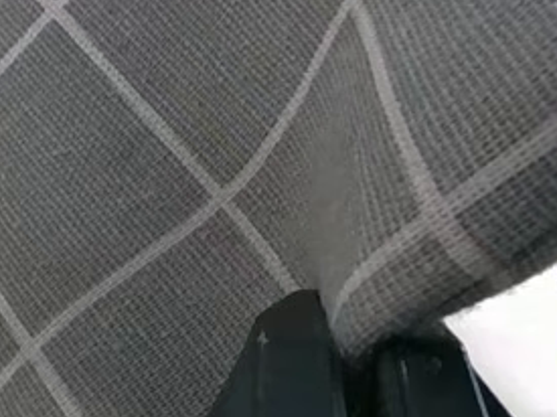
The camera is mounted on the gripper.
Q1. depth of the grey plaid pouch @ (199, 185)
Give it in centimetres. Just the number.
A1. 11.6

Q2. camera to the spot at pixel (195, 124) distance pls
Give it in centimetres. Just the number.
A2. 11.8

Q3. ok so the spot at pixel (219, 98) and the spot at pixel (389, 363), which one is further away from the camera in this shot
A3. spot at pixel (219, 98)

Q4. What distance is there between the grey plaid pouch @ (199, 185) and the spot at pixel (389, 363) in centimetres? Just the number.
A4. 5.3

